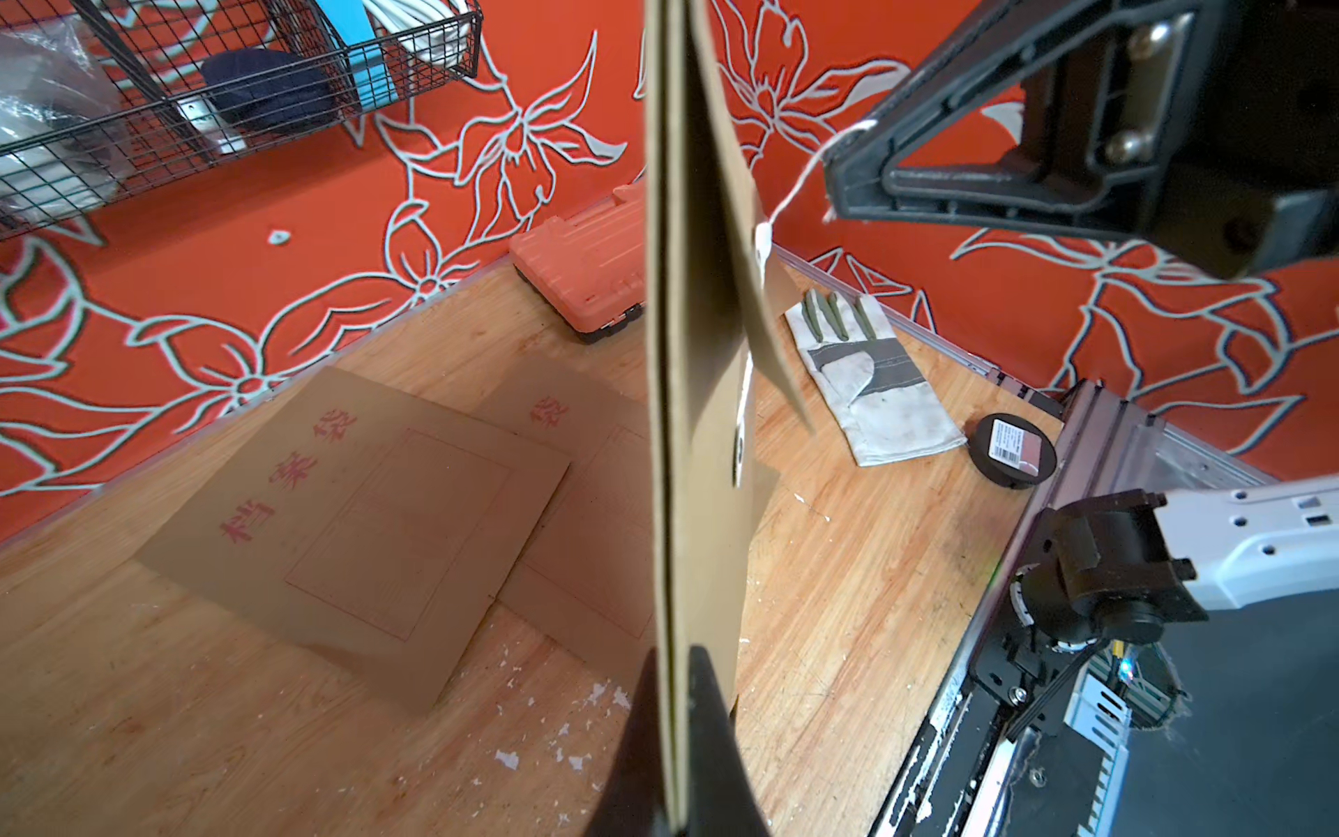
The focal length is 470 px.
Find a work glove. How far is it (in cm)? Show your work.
Location: (881, 399)
Edges: (808, 291), (915, 457)
Size in pixels = √((915 - 808)² + (457 - 291)²) = 197 px
Physical size ≈ 25.0 cm
Distance = focal length · physical size / size in pixels = 470 · 25.0 / 197 = 59.6 cm
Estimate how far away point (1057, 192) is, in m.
0.128
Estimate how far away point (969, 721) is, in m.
0.385
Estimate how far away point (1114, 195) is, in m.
0.124
